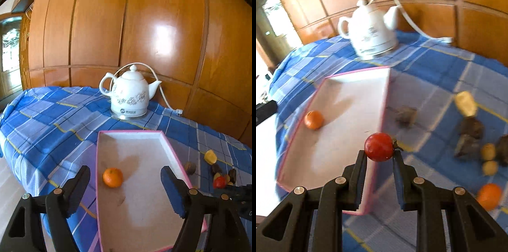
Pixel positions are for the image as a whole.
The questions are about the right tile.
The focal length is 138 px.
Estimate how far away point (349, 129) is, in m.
0.255
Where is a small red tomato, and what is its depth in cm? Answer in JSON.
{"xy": [379, 146], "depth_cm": 10.6}
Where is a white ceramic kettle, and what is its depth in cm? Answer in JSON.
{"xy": [372, 35], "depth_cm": 34.6}
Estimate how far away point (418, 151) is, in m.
0.201
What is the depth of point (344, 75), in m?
0.343
